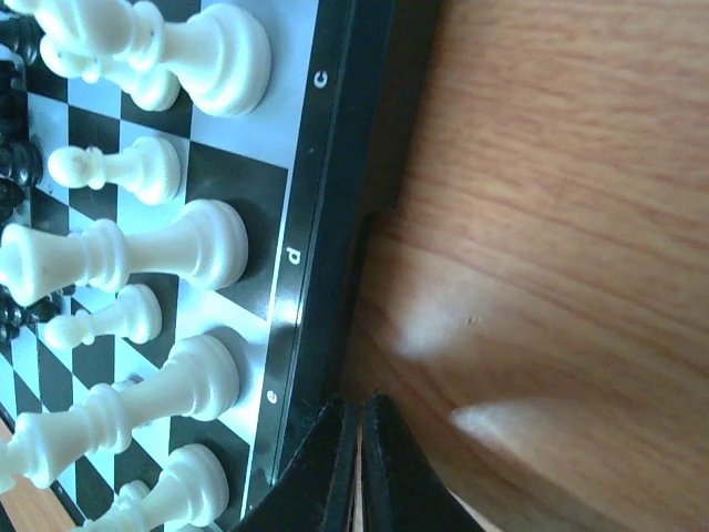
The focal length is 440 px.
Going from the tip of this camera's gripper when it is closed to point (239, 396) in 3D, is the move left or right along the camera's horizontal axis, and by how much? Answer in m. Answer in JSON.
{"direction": "left", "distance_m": 0.029}

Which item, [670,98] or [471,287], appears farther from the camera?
[471,287]

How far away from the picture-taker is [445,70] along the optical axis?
77 mm

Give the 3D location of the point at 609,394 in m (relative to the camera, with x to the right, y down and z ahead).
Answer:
(0.040, 0.020, 0.068)

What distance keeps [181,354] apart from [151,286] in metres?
0.031

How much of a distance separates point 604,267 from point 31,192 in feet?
0.632

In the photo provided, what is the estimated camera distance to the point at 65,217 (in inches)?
6.03

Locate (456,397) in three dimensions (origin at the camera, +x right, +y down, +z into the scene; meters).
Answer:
(0.020, 0.026, 0.085)

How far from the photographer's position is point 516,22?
68 mm

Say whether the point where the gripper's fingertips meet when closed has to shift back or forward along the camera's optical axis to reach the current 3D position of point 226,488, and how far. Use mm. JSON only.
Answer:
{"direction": "forward", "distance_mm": 20}

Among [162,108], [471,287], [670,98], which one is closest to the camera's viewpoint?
[670,98]

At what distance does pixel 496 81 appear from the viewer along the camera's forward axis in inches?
2.82

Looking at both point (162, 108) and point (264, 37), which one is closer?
point (264, 37)

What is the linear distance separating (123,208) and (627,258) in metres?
0.125

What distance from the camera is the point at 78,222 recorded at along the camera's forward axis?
0.148 meters

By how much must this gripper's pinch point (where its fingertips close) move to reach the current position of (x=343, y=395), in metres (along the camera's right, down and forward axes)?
(-0.004, -0.003, 0.007)

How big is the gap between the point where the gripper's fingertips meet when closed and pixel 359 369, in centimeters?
1.1

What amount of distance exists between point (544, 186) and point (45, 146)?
16.5cm

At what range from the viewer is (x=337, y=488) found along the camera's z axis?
0.062 meters

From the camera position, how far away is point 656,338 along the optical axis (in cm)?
6.4

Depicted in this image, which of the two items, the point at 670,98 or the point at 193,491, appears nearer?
the point at 670,98

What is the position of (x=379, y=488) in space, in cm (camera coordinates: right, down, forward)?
(0.4, 3.2, 6.2)

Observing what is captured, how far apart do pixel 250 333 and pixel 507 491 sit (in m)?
0.061

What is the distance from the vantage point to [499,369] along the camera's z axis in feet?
0.258

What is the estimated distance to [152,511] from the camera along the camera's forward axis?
0.110 meters

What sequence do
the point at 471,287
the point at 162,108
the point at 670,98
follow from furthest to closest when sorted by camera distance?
the point at 162,108 → the point at 471,287 → the point at 670,98

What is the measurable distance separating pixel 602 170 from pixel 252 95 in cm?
6.3
